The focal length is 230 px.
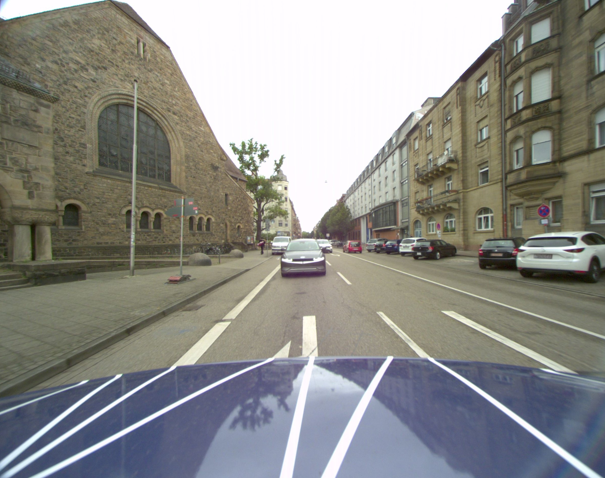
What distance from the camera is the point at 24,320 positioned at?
4.95 meters

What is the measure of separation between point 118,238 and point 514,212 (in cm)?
2809

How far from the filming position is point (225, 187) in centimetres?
2795

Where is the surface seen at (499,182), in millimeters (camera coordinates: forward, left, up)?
(16554, -14630, 4183)

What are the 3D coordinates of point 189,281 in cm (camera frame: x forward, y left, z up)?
(911, 433, -165)

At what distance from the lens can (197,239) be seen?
23105 mm

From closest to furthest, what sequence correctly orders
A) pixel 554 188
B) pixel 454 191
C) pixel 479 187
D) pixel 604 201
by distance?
pixel 604 201
pixel 554 188
pixel 479 187
pixel 454 191

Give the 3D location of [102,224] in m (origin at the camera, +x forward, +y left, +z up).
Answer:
(16.36, 13.52, 0.94)

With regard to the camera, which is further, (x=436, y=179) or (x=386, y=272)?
(x=436, y=179)

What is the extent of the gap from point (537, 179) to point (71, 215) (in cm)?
2852

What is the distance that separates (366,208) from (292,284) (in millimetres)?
50436

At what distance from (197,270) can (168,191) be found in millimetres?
11903

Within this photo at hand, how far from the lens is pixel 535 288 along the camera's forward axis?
7566 millimetres

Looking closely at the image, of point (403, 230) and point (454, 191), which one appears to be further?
point (403, 230)

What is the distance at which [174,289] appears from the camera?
25.5 ft

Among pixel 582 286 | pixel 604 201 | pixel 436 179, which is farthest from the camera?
pixel 436 179

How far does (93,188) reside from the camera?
15.9 meters

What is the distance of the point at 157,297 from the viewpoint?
6821 millimetres

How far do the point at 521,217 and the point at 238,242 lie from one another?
90.2 ft

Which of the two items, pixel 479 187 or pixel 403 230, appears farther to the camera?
pixel 403 230

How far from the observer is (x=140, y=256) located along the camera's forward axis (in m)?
18.3

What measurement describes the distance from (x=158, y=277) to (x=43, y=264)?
3.56 m

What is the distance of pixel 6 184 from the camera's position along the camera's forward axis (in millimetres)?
8014
